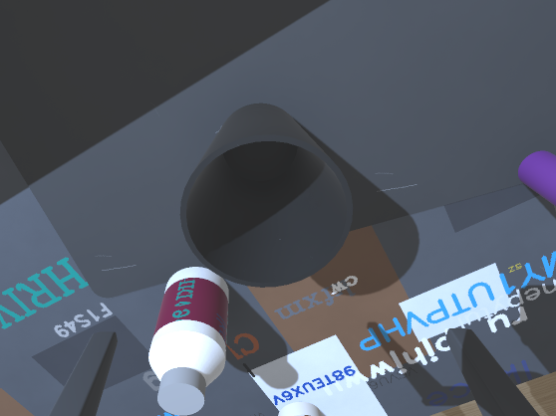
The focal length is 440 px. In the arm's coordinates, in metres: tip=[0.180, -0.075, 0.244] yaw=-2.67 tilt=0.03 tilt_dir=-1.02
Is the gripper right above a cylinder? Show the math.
Cylinder: at (544, 176)
Where the gripper would land: (260, 134)
Error right in the picture ≈ 0.191 m
Error up in the picture ≈ -0.024 m
Picture right, in the arm's axes = (cos(yaw), sin(yaw)) = (cos(-2.67), sin(-2.67)) = (-0.891, -0.454)
Picture up, in the arm's axes = (-sin(yaw), cos(yaw)) = (0.454, -0.891)
Move = error right · picture right + error up · picture up = 0.191 · (-0.891, -0.454) + (-0.024) · (0.454, -0.891) = (-0.181, -0.065) m
New position = tip + move = (0.180, -0.075) + (-0.181, -0.065) = (-0.001, -0.140) m
Length of the move = √((-0.181)² + (-0.065)²) = 0.192 m
Lined up (within 0.02 m)? 0.192 ≥ 0.02, so no
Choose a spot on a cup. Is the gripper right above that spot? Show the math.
Cup: at (265, 201)
Where the gripper would land: (260, 134)
Error right in the picture ≈ 0.003 m
Error up in the picture ≈ -0.038 m
Picture right, in the arm's axes = (cos(yaw), sin(yaw)) = (cos(-2.67), sin(-2.67)) = (-0.891, -0.454)
Picture up, in the arm's axes = (-sin(yaw), cos(yaw)) = (0.454, -0.891)
Move = error right · picture right + error up · picture up = 0.003 · (-0.891, -0.454) + (-0.038) · (0.454, -0.891) = (-0.020, 0.032) m
New position = tip + move = (0.180, -0.075) + (-0.020, 0.032) = (0.160, -0.043) m
Length of the move = √((-0.020)² + 0.032²) = 0.038 m
Lined up (within 0.02 m)? 0.038 ≥ 0.02, so no
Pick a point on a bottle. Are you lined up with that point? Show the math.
Bottle: at (189, 338)
Where the gripper would land: (260, 134)
Error right in the picture ≈ -0.048 m
Error up in the picture ≈ -0.117 m
Picture right, in the arm's axes = (cos(yaw), sin(yaw)) = (cos(-2.67), sin(-2.67)) = (-0.891, -0.454)
Picture up, in the arm's axes = (-sin(yaw), cos(yaw)) = (0.454, -0.891)
Move = error right · picture right + error up · picture up = -0.048 · (-0.891, -0.454) + (-0.117) · (0.454, -0.891) = (-0.010, 0.126) m
New position = tip + move = (0.180, -0.075) + (-0.010, 0.126) = (0.170, 0.051) m
Length of the move = √((-0.010)² + 0.126²) = 0.126 m
Lined up (within 0.02 m)? 0.126 ≥ 0.02, so no
